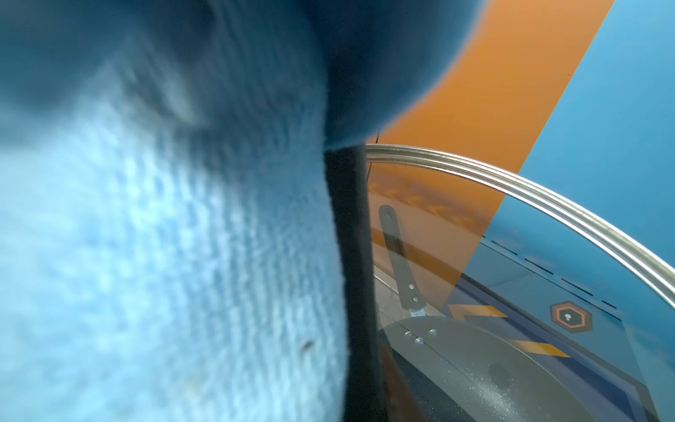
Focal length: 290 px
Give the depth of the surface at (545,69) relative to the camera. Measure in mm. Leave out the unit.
331
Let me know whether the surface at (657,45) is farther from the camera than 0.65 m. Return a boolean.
false
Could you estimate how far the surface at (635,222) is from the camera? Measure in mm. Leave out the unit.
345
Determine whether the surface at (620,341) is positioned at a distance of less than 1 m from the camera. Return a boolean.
true
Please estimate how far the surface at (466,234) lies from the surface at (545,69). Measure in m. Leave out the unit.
0.229
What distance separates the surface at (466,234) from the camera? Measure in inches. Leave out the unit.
18.4
